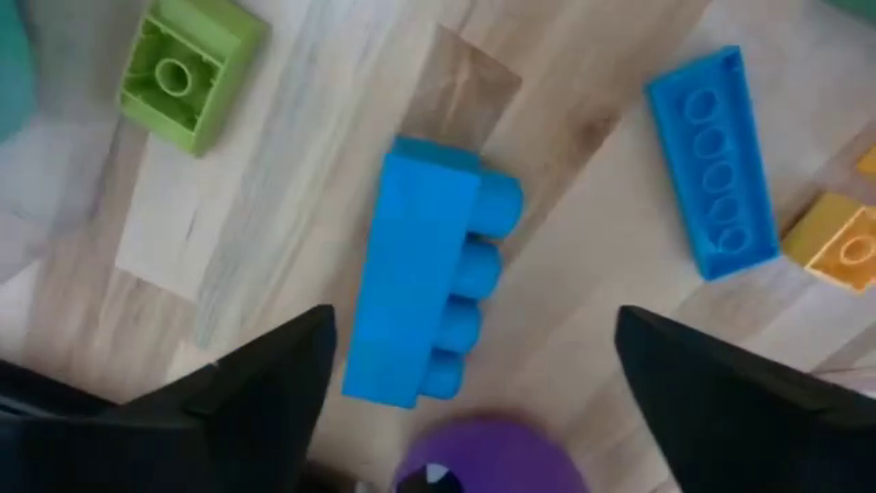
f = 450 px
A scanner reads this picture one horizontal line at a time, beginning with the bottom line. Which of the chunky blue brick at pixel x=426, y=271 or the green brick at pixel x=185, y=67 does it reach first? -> The chunky blue brick
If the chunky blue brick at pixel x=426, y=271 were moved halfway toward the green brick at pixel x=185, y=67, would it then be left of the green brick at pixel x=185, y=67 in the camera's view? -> No
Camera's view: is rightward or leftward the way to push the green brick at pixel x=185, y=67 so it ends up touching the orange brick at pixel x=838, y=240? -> Rightward
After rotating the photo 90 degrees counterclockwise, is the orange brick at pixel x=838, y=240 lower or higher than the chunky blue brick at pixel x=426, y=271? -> Higher
